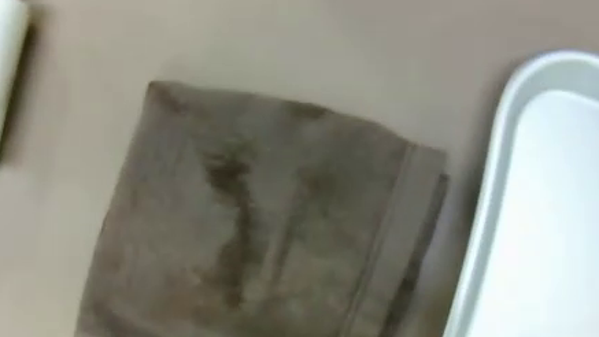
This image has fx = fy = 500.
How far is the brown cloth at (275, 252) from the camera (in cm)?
27.0
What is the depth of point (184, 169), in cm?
26.7
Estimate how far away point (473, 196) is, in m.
0.239
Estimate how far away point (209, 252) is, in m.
0.265
